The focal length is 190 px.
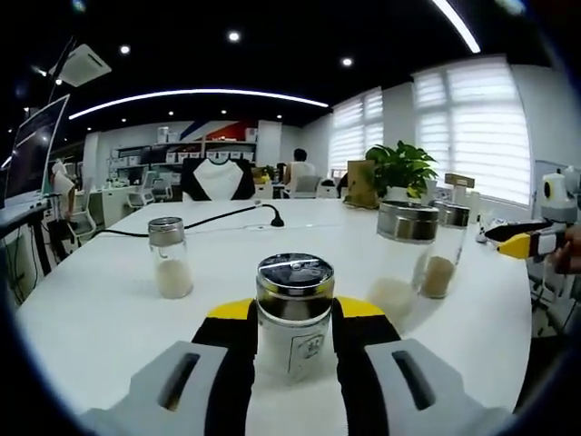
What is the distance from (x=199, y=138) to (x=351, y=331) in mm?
5317

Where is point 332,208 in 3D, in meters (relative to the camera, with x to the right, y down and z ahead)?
(0.167, -0.033, 0.883)

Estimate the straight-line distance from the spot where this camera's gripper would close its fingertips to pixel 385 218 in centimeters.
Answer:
8.6

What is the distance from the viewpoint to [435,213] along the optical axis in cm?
11.7

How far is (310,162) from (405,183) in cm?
449.6

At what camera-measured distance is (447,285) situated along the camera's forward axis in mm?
178

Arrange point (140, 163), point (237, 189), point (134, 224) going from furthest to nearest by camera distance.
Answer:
1. point (140, 163)
2. point (237, 189)
3. point (134, 224)

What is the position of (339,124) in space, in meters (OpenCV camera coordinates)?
(0.961, -2.021, 3.848)

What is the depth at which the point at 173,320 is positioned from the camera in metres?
0.14

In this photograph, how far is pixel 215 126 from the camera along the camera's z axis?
447.4 centimetres

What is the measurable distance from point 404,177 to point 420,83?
7.870 ft

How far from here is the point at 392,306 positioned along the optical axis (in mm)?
131

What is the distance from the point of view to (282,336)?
0.297 ft

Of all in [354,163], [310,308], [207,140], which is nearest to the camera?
[310,308]

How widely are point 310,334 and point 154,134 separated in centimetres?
571.7

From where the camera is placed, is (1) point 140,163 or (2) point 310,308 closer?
(2) point 310,308

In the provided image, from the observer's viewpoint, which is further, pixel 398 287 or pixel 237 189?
pixel 237 189

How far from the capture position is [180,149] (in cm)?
407.9

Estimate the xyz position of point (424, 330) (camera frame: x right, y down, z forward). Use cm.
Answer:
(13.0, 11.7, 13.6)

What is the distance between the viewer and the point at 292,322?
87 mm

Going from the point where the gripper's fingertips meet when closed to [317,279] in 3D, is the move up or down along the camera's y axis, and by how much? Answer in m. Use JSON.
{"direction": "up", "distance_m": 0.019}

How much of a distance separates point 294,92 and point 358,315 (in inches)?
175.47

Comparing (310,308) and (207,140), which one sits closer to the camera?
(310,308)

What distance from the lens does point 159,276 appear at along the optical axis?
0.17 meters

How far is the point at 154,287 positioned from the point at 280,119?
5.67m

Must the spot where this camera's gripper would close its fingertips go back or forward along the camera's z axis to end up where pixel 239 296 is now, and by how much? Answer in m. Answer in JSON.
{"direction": "forward", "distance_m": 0.077}

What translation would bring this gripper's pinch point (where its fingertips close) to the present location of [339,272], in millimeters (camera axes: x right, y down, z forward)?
(68, 36, 153)
